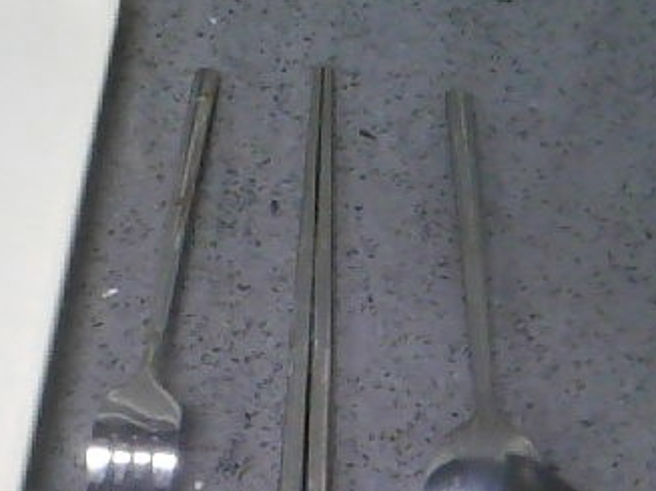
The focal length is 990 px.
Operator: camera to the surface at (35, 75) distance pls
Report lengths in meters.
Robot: 0.358
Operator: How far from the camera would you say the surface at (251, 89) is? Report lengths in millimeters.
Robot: 362
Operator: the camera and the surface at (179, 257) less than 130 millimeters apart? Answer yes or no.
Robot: no
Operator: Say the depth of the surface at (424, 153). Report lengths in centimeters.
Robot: 34.7
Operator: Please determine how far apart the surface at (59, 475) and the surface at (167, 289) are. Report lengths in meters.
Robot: 0.067
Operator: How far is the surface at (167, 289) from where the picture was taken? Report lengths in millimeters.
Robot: 307
